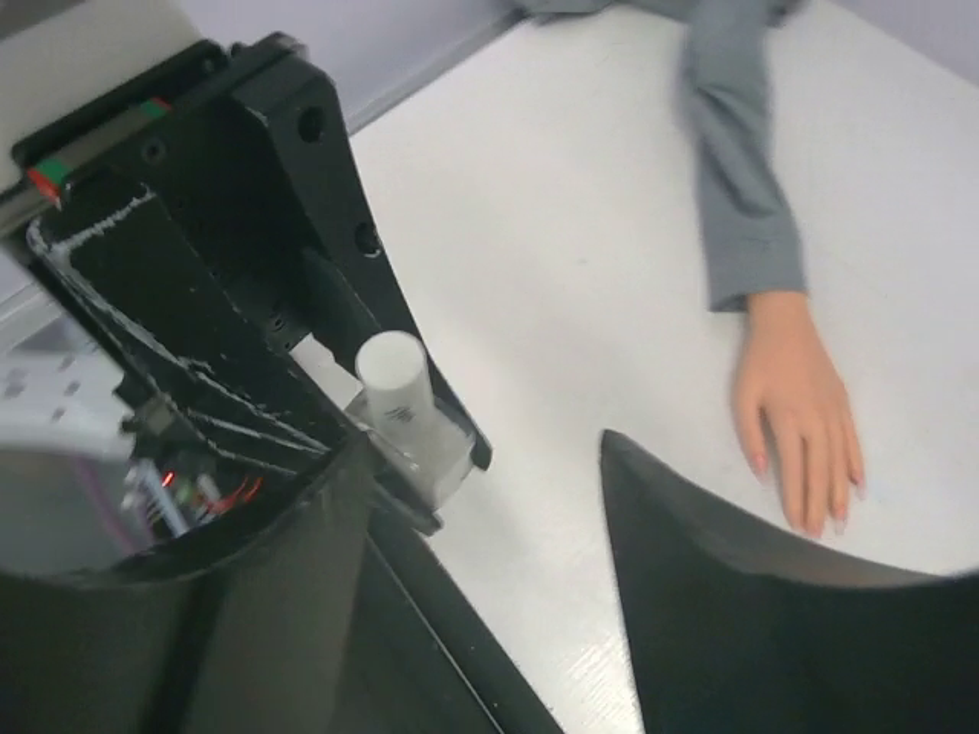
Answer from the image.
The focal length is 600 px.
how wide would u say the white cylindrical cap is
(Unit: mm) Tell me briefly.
Probably around 16 millimetres.
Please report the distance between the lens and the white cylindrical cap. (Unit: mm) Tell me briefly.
About 137 millimetres from the camera.
